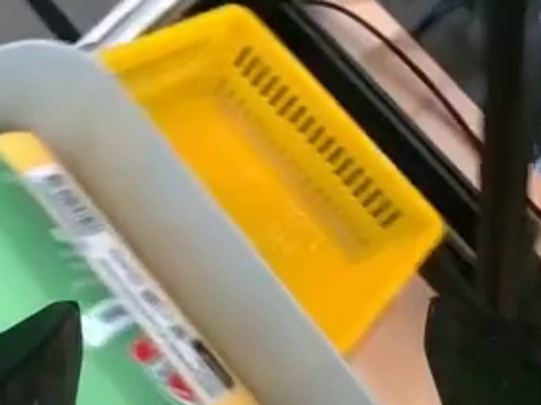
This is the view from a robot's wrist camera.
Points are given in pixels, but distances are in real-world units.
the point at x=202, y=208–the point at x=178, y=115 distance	0.12 m.
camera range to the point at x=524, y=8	0.28 m.
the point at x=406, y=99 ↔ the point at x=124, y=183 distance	0.29 m.
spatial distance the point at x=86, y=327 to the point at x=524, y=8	0.23 m.
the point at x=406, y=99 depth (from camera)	0.45 m.
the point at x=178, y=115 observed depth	0.31 m.
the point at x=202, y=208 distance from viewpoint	0.20 m.
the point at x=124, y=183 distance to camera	0.21 m.
